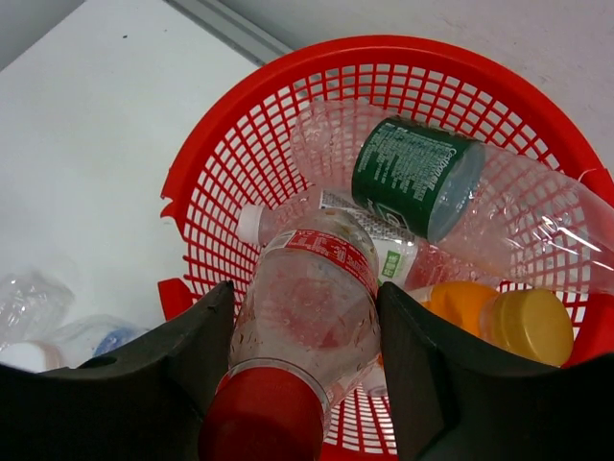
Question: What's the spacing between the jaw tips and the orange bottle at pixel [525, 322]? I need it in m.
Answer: 0.114 metres

